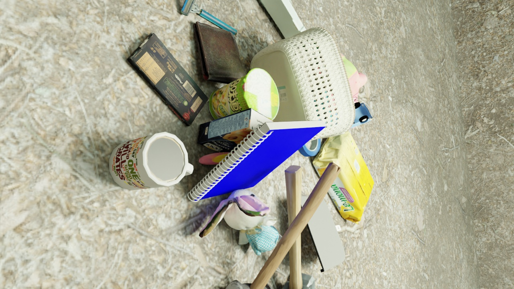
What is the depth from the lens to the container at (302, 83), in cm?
79.5
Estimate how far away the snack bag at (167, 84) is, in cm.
62.9
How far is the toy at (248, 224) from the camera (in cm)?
69.0
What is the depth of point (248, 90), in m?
0.642
